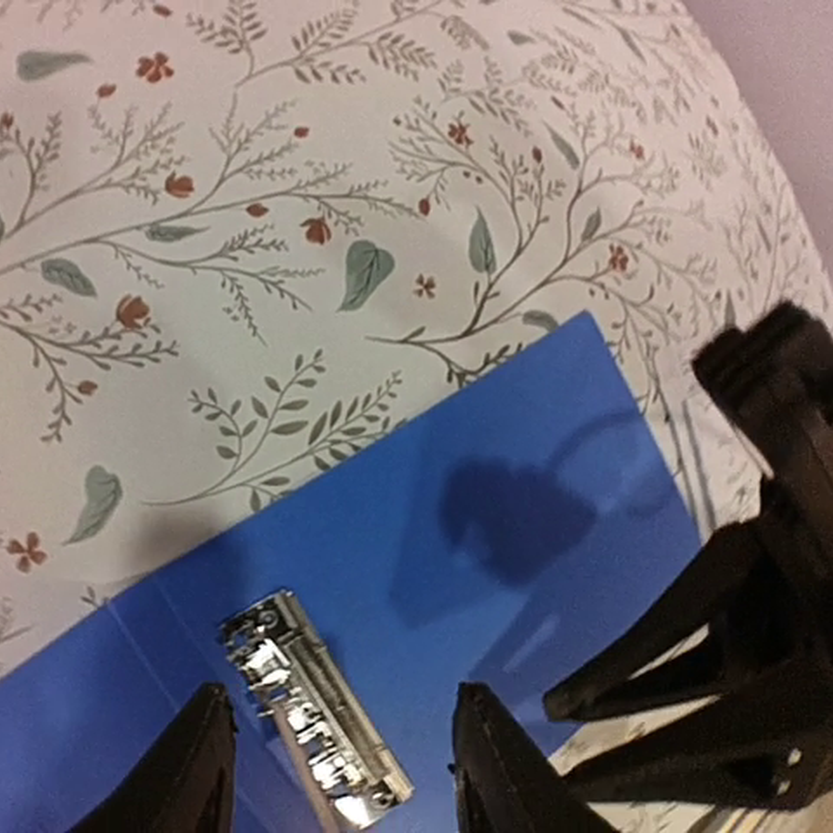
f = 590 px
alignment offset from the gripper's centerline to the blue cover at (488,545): Right 57 millimeters, down 57 millimeters.
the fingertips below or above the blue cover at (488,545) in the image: Below.
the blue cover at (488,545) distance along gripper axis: 120 millimeters.
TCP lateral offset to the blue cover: Right 57 millimeters.
